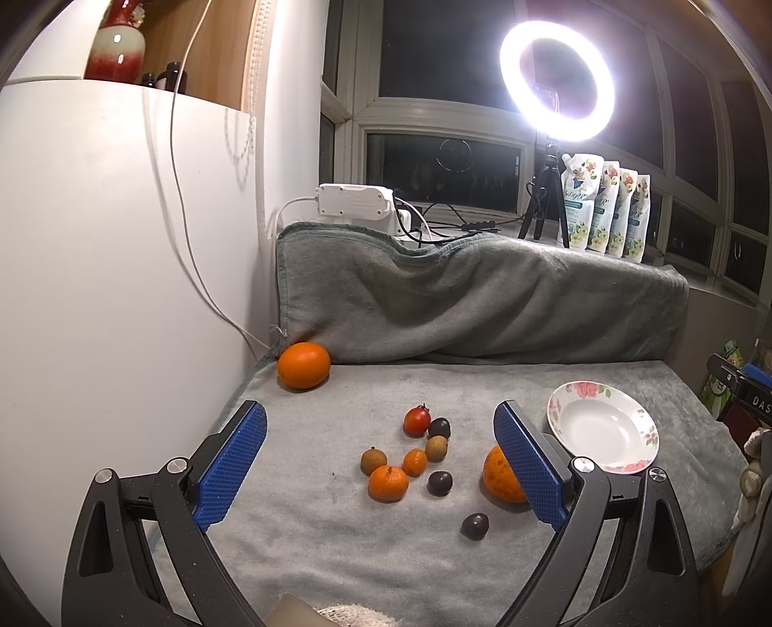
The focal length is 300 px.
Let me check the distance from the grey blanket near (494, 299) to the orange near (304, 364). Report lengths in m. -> ~0.289 m.
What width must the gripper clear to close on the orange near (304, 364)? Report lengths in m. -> ~0.073 m.
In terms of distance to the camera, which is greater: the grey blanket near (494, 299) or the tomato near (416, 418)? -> The grey blanket.
